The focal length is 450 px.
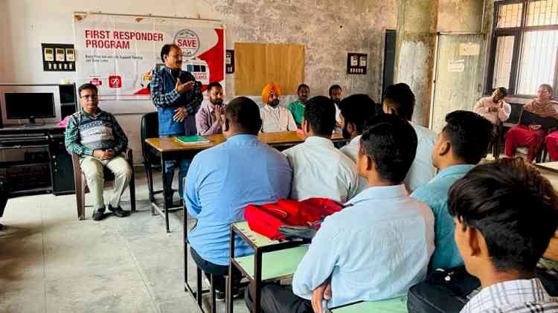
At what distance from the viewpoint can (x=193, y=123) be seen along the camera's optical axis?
4.78 metres

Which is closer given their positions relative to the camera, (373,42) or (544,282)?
(544,282)

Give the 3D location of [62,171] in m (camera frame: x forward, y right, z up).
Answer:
(5.00, -2.41, -0.17)

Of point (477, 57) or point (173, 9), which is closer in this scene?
point (173, 9)

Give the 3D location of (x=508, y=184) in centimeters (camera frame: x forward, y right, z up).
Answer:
(93, 47, -6)

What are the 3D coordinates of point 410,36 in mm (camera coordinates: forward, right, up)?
(6250, 1827, 1667)

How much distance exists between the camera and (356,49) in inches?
303

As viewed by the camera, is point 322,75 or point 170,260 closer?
point 170,260

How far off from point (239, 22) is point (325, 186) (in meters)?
4.94

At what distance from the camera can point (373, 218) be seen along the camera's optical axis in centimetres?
141

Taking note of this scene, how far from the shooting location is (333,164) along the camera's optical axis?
2338 mm

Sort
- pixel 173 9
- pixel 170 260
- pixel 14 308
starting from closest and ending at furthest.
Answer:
pixel 14 308 → pixel 170 260 → pixel 173 9

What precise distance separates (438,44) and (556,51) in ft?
6.16

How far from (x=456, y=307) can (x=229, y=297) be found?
1.28m

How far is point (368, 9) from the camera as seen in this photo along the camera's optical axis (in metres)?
7.64

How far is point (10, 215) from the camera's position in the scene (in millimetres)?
4309

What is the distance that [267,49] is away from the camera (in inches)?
275

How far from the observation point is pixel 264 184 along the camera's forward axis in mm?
2281

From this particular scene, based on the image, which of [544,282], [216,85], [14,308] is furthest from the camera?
[216,85]

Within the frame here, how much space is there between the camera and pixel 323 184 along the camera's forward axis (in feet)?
7.77

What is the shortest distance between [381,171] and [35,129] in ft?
14.9

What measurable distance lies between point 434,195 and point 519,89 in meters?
7.51

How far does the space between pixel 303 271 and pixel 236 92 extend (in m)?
5.63
